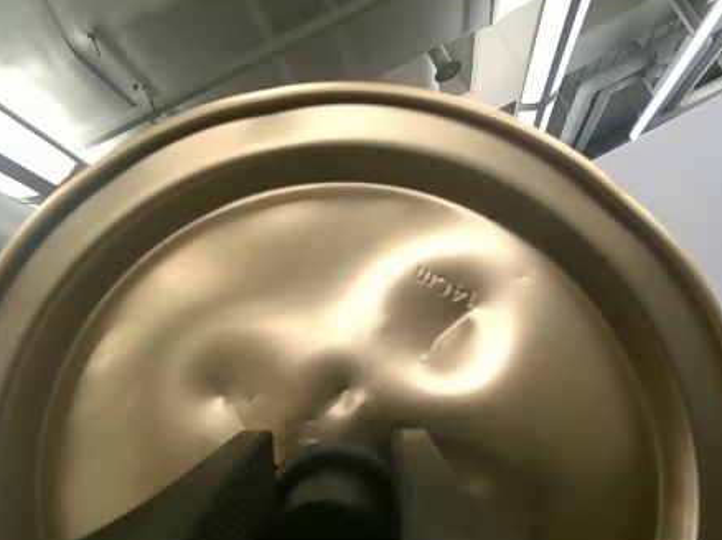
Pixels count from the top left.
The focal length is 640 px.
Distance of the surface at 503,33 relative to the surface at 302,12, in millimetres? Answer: The distance is about 1101 millimetres.
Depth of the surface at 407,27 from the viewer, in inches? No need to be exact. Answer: It's about 90 inches away.
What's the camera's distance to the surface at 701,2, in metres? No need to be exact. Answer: The camera is 2.74 metres from the surface at 701,2.
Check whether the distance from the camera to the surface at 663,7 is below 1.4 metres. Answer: no
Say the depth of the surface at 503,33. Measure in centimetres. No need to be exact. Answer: It's roughly 280 centimetres from the lens.
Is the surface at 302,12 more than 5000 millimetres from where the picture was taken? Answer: no
